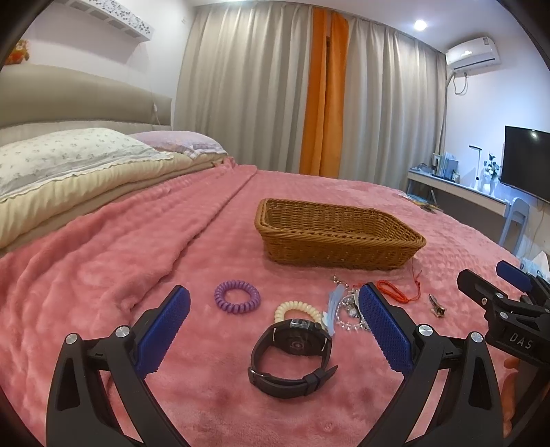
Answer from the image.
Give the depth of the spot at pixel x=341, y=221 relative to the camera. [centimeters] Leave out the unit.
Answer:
44.2
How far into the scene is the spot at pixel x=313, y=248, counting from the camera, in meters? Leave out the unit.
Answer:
0.293
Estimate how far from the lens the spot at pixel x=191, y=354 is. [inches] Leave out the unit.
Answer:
5.7
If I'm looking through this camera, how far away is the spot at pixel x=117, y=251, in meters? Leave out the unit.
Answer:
0.248
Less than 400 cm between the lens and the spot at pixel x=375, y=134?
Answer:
yes
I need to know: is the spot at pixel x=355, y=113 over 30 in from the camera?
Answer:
yes
